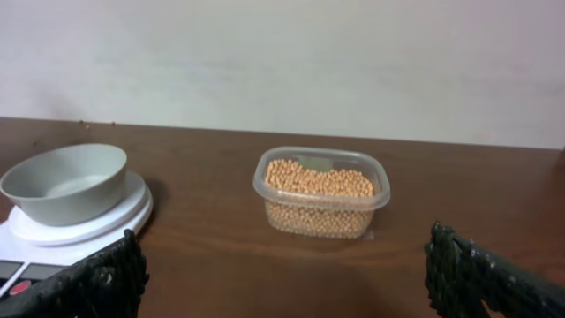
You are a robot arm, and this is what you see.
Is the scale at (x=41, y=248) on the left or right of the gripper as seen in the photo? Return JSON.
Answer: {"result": "left"}
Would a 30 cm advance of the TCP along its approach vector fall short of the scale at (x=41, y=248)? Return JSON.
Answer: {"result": false}
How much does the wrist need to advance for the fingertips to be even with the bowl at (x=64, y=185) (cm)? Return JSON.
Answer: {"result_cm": 23.6}
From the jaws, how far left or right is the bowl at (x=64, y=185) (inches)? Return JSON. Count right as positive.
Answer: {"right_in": -10.8}
